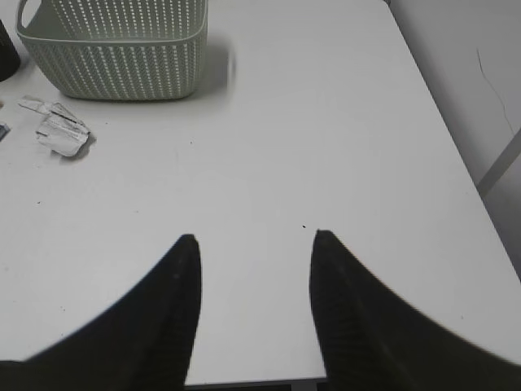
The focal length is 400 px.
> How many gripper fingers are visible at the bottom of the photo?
Two
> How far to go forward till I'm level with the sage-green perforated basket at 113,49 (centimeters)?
34.5
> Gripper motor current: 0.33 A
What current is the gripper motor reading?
0.33 A
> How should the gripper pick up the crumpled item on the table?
Pinch it gently, then lift slowly.
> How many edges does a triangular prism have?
Nine
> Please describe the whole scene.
A mostly bare white tabletop is seen from above, with a grey-green perforated basket at the top left and a small crumpled, whitish item near it. Two dark, blurry gripper fingers reach in from the bottom edge. Part of a dark object shows at the far left, and a grey area lies beyond the table's right edge.
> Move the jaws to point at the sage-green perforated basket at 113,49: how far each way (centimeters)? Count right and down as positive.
(-14.5, -2.4)
